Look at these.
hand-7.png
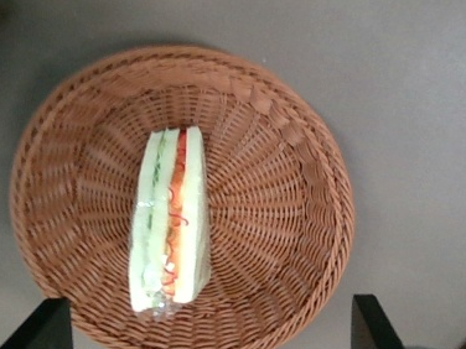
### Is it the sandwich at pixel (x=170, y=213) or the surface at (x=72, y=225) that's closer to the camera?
The sandwich at pixel (x=170, y=213).

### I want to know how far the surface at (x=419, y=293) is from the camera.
47.3 cm.

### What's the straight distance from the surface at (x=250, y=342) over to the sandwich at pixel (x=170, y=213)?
15.4 cm.

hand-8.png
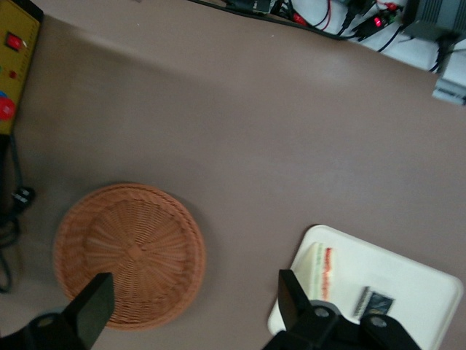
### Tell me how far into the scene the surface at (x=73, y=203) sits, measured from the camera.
59.0 cm.

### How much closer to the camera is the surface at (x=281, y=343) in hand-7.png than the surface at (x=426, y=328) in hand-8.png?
19.4 cm.

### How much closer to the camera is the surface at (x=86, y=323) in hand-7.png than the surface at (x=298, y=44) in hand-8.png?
13.2 cm.

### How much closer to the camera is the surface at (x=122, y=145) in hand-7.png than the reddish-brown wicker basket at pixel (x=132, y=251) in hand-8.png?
14.6 cm.

